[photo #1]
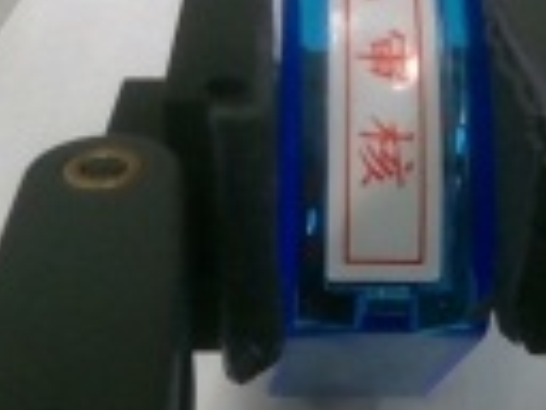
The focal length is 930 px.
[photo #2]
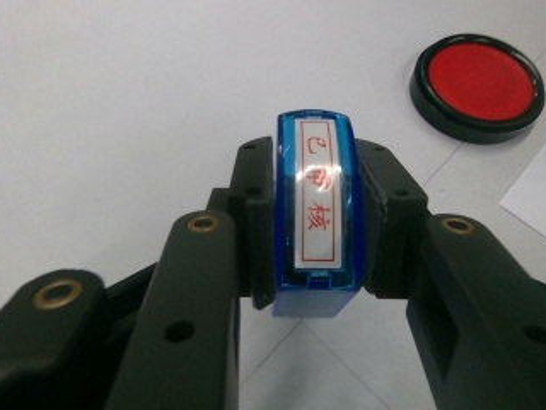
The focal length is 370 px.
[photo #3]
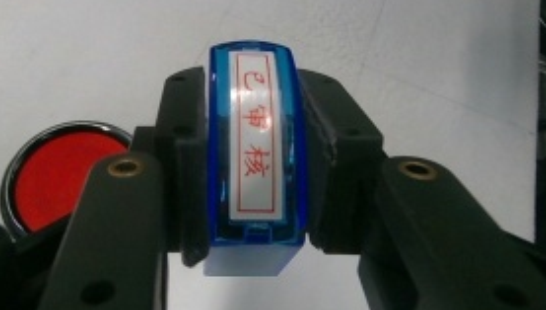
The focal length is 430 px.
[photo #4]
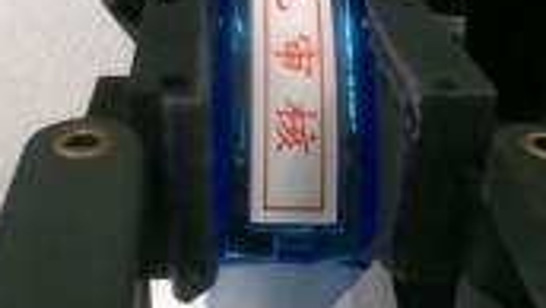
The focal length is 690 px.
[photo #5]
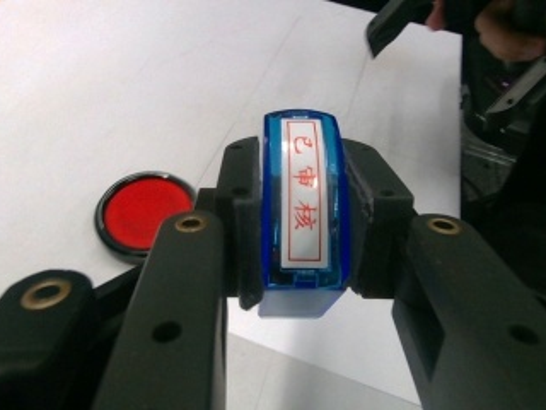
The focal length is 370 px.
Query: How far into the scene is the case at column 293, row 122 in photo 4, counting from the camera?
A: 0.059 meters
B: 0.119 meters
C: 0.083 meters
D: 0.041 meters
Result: C
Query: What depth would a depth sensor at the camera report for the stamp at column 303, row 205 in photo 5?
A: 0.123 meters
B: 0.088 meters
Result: B
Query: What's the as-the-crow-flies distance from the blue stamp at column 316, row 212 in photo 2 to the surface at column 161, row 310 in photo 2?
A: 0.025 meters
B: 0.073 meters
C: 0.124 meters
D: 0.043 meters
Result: D
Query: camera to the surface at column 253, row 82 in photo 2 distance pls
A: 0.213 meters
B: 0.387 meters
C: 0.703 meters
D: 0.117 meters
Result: A
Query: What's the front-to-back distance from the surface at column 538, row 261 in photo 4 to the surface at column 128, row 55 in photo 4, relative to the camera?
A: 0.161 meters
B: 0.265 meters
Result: B
